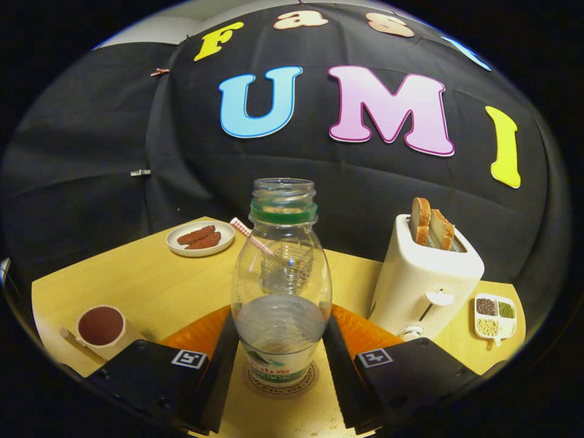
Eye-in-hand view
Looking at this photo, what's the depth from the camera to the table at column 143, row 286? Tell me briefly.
Close to 323 mm.
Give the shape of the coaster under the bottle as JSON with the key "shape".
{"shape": "round"}
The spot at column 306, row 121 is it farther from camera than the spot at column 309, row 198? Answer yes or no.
yes
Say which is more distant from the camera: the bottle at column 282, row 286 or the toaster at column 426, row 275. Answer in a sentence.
The toaster sits farther back.
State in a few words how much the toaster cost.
Can't tell from the photo
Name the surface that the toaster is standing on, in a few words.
A light wooden table
